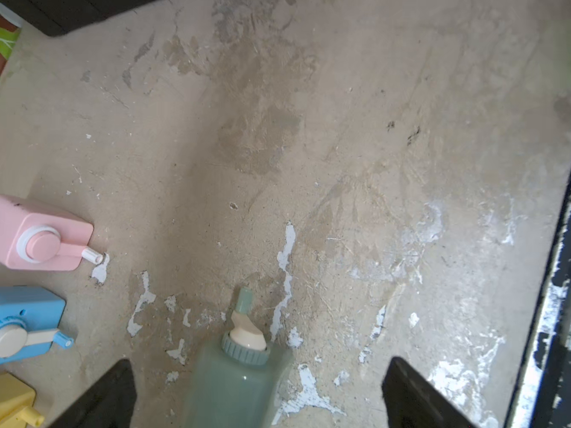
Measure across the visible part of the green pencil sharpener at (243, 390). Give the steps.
Actual size ~ 5.6 cm
Opposite edges: (191, 375), (275, 399)
Size in pixels = sqrt((275 - 191)**2 + (399 - 375)**2) = 87 px
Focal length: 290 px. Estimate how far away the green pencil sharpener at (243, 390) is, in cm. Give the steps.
Depth = focal length * actual size / size in pixels = 290 * 5.6 / 87 = 18.7 cm
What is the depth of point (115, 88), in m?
0.367
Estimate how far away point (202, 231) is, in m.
0.294
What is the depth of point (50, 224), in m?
0.283
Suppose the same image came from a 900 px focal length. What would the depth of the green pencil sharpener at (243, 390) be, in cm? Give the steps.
Depth = focal length * actual size / size in pixels = 900 * 5.6 / 87 = 57.9 cm
